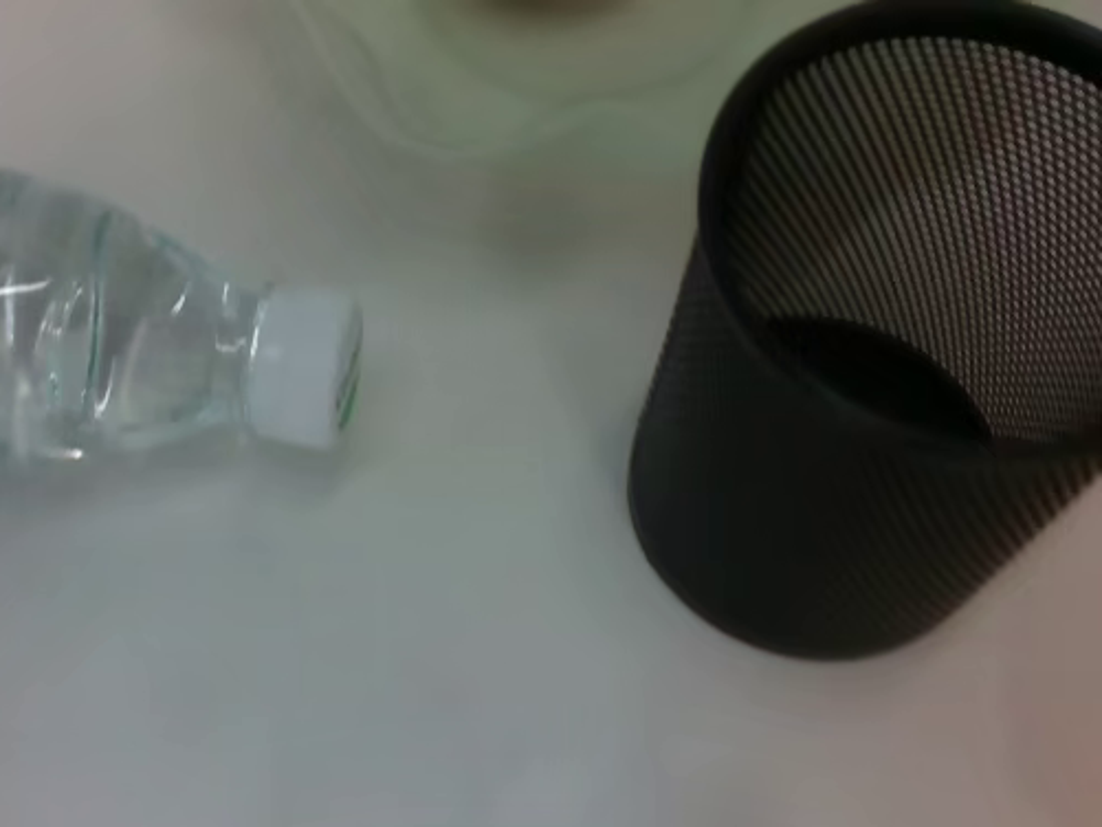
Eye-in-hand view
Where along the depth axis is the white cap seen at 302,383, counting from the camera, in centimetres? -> ~26.6 centimetres.
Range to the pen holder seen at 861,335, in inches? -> ~11.5 inches.
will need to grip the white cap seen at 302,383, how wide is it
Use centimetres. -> ~2.1 centimetres.
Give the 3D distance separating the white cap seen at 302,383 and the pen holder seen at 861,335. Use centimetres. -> ~12.3 centimetres.
